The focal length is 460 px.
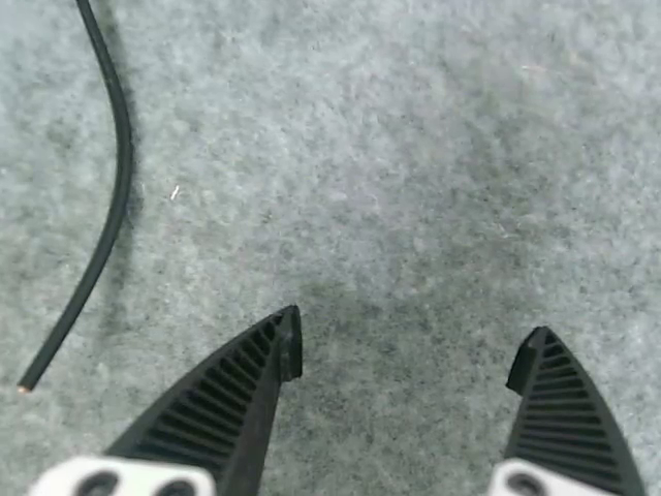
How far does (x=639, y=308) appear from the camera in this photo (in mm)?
156

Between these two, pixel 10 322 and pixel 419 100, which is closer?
pixel 10 322

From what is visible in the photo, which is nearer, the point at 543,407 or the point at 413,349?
the point at 543,407

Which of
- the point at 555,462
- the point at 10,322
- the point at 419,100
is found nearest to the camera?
the point at 555,462

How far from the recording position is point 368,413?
137 millimetres

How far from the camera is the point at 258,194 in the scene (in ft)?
0.439

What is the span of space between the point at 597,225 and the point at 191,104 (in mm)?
133

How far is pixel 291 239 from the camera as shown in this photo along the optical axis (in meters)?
0.135

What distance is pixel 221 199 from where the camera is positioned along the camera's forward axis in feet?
0.433

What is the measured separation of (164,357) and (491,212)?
106 mm

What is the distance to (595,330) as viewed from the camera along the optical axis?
153 mm

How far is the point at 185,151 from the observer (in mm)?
131

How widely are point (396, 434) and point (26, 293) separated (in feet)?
0.356

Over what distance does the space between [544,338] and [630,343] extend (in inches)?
2.35

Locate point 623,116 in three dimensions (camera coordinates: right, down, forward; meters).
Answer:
(0.096, -0.045, 0.158)

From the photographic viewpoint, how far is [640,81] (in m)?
0.160

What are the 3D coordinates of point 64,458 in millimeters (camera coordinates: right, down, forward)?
(-72, 55, 121)

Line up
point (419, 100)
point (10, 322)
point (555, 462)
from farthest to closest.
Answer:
1. point (419, 100)
2. point (10, 322)
3. point (555, 462)

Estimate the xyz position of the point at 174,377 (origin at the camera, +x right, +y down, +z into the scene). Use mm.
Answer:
(-46, 35, 128)

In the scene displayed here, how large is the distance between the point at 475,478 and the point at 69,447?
0.378ft

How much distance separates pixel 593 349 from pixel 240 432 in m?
0.121

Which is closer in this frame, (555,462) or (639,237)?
(555,462)

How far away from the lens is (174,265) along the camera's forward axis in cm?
12.9
